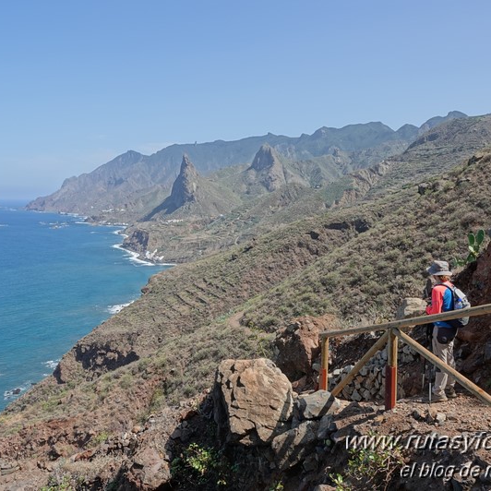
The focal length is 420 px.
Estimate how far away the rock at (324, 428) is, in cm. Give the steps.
Opposite edges: (326, 414), (326, 439)
Actual size ~ 29.3 cm
Size in pixels = 439 - 414 = 25 px
Distance from the camera = focal length * actual size / size in pixels = 420 * 29.3 / 25 = 492.2 cm
